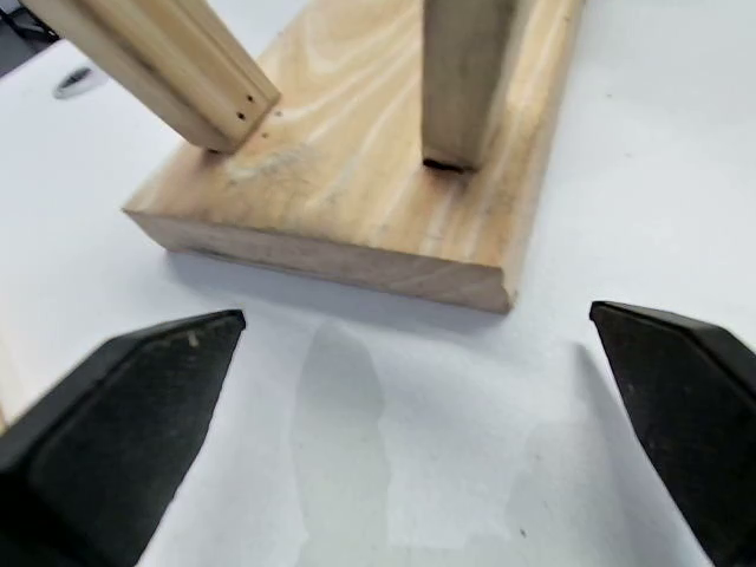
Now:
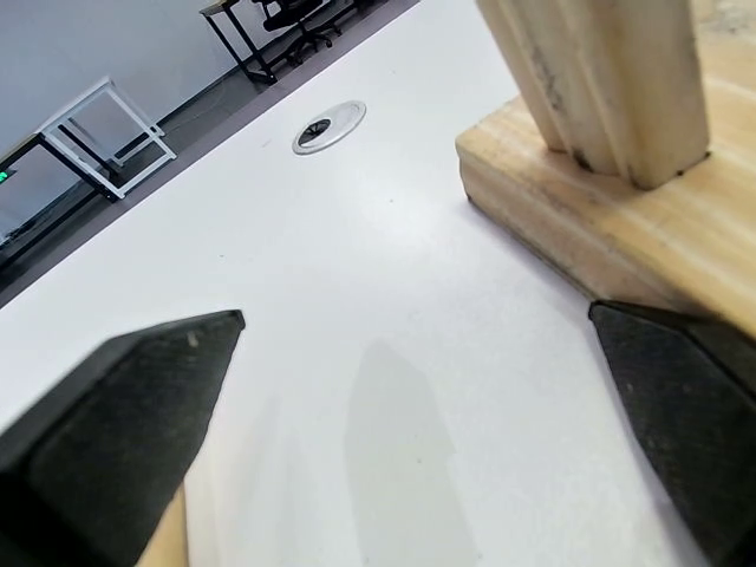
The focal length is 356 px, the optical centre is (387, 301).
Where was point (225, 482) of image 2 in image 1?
[30, 330]
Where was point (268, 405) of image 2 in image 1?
[62, 280]
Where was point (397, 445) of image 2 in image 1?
[157, 275]
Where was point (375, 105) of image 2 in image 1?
hidden
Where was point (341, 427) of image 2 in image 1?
[119, 276]
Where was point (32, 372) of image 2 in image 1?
out of view
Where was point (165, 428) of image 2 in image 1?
on the gripper
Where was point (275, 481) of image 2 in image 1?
[70, 317]
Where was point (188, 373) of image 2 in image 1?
on the gripper
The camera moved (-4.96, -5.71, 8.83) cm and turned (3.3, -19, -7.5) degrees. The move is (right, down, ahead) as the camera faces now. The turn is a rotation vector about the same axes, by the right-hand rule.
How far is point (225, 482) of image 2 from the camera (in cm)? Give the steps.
Match in image 1: (30, 330)
Lens distortion: small
Without the rotation = (30, 330) rotated by (-3.3, 19, 7.5) degrees = (210, 312)
Shift in y = 312 - 482 = -170 px
Pixels from centre = 312 - 301 = 11 px
Depth = (focal length * move down - pixels from centre * move ahead) / shift = (356 * (-5.71) - 11 * 8.83) / (-170) = (-2032.76 - 97.13) / (-170) = -2129.89 / (-170) = 12.5 cm
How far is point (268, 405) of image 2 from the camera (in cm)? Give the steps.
Match in image 1: (62, 280)
Lens distortion: small
Without the rotation = (62, 280) rotated by (-3.3, 19, 7.5) degrees = (236, 276)
Shift in y = 276 - 405 = -129 px
Pixels from centre = 276 - 301 = -25 px
Depth = (focal length * move down - pixels from centre * move ahead) / shift = (356 * (-5.71) - (-25) * 8.83) / (-129) = (-2032.76 - (-220.75)) / (-129) = -1812.01 / (-129) = 14.0 cm
